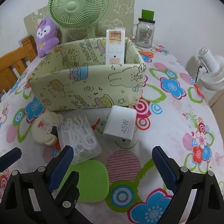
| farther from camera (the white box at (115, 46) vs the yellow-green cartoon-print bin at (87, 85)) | The white box. |
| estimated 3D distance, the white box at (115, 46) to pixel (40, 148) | 270 mm. |
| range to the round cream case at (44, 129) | 180 mm. |
